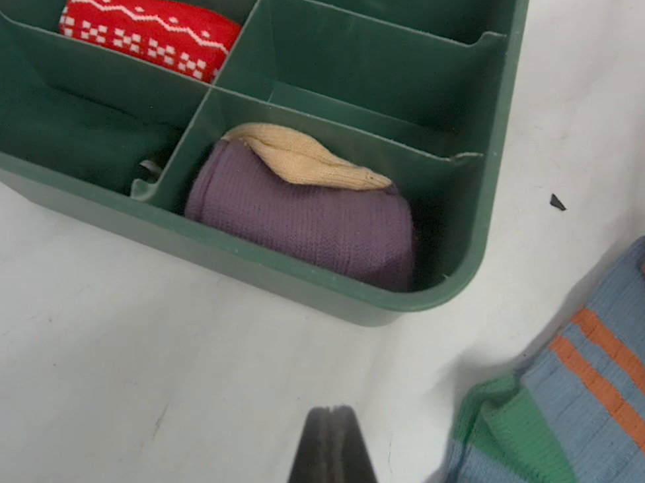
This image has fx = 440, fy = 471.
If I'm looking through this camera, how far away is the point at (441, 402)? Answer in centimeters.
The camera is 21.2 cm from the point at (441, 402).
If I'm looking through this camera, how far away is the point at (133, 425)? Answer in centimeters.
The camera is 20.7 cm from the point at (133, 425).
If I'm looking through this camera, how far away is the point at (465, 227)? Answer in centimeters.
The camera is 15.5 cm from the point at (465, 227).
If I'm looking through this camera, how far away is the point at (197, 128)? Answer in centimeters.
The camera is 17.9 cm from the point at (197, 128).
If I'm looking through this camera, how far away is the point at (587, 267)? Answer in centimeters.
The camera is 23.2 cm from the point at (587, 267).
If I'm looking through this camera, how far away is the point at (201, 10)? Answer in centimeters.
The camera is 21.4 cm from the point at (201, 10).
